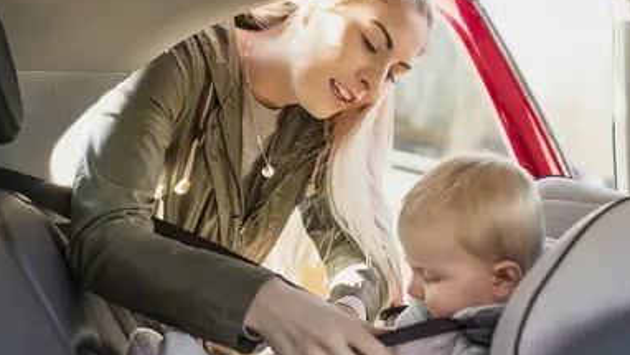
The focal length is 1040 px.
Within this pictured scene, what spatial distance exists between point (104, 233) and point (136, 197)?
108mm

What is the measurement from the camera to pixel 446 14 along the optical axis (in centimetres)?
249

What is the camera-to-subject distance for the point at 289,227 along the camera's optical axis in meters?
1.90

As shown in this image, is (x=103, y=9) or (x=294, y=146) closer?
(x=103, y=9)

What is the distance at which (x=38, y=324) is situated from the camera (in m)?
0.99

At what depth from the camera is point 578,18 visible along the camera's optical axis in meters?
2.45

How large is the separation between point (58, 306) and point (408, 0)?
2.59 ft

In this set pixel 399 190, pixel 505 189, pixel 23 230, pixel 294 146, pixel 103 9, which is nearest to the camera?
pixel 23 230

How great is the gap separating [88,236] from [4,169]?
32 centimetres

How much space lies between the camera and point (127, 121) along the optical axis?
1389 mm

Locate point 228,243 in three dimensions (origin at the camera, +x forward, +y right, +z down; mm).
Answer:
(1738, -145, 111)

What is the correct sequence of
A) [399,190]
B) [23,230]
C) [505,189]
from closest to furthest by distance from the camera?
1. [23,230]
2. [505,189]
3. [399,190]

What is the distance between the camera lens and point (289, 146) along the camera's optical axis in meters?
1.78

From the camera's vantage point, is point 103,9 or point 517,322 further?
point 103,9

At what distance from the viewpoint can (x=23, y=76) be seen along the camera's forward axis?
1.55m

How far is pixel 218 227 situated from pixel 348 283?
238mm

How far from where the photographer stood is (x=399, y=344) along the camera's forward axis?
125 centimetres

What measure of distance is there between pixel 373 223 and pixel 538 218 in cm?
56

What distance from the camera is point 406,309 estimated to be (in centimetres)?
144

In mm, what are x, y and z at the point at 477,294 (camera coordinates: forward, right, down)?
(1295, 204, 147)

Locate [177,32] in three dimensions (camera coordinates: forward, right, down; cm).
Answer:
(159, -21, -22)

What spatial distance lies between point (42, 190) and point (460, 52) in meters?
1.41

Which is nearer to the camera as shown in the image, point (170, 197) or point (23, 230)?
point (23, 230)
